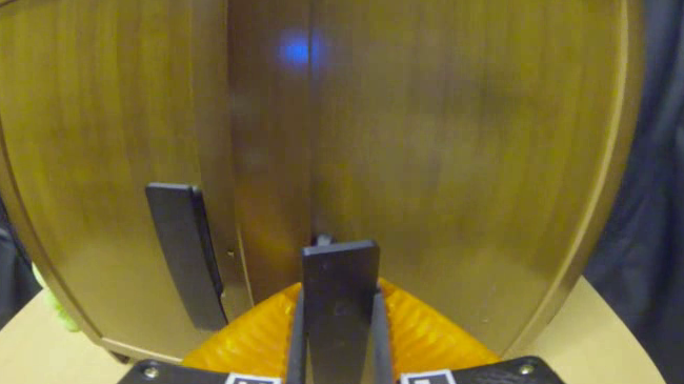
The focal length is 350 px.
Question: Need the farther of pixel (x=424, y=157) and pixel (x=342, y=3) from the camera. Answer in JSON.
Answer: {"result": "pixel (x=424, y=157)"}

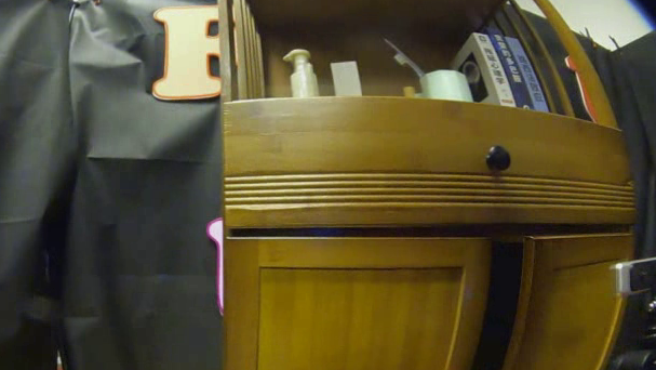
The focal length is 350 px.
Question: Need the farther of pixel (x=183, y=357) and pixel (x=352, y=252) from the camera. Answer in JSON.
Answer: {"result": "pixel (x=183, y=357)"}

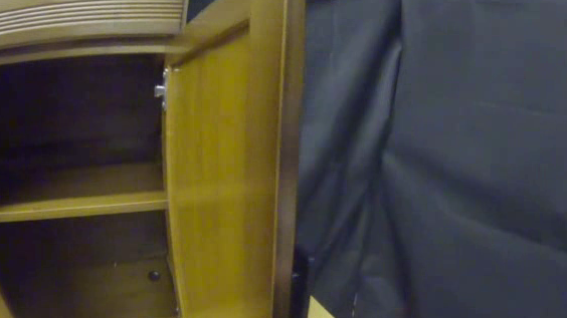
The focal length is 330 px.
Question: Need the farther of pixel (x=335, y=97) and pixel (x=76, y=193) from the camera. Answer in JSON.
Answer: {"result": "pixel (x=335, y=97)"}

